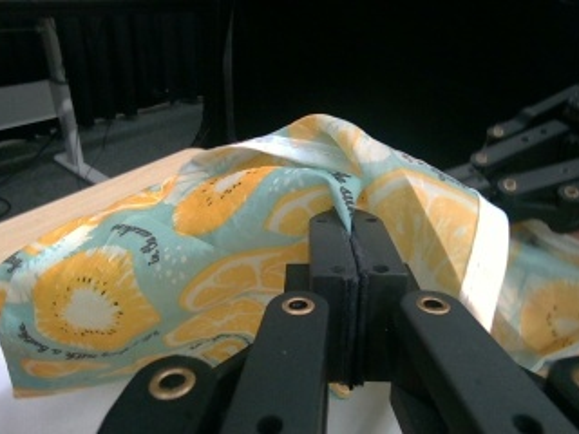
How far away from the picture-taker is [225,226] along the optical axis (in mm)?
126

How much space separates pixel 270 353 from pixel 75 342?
111 mm

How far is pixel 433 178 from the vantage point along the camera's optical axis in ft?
0.437

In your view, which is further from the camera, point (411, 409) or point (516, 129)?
point (516, 129)

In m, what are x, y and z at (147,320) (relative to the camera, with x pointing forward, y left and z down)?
(0.140, 0.050, 0.037)

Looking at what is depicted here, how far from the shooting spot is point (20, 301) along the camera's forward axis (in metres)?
0.132

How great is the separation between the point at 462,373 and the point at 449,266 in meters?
0.058

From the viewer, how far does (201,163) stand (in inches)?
6.24

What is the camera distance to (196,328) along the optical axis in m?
0.148

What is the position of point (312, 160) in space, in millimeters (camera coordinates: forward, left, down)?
(133, -8, -19)

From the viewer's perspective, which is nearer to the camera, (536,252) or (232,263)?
(232,263)

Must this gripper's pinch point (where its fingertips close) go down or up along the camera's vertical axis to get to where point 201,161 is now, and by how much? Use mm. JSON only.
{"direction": "up", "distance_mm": 29}

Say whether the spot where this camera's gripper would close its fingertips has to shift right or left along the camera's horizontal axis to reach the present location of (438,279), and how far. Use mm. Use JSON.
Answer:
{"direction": "right", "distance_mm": 27}

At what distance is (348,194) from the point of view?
0.389 feet

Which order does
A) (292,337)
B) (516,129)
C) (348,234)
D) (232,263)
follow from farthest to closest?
(516,129) > (232,263) > (348,234) > (292,337)

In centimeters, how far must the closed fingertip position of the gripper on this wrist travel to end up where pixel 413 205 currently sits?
2.8

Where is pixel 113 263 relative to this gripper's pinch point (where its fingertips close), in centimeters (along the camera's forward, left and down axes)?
(2.2, 7.4, 0.9)

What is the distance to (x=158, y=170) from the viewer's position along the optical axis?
60.6cm

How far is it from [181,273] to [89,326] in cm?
3.8

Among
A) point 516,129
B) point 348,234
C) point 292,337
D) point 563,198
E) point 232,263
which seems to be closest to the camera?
point 292,337

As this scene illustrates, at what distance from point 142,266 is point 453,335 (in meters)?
0.105

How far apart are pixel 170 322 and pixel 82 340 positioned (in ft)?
0.099

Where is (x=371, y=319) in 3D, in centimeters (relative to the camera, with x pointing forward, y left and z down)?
(7.8, -1.7, 2.0)

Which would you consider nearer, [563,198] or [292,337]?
[292,337]

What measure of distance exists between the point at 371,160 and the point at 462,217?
0.115ft

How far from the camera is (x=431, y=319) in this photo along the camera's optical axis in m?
0.066

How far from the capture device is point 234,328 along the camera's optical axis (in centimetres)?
14.8
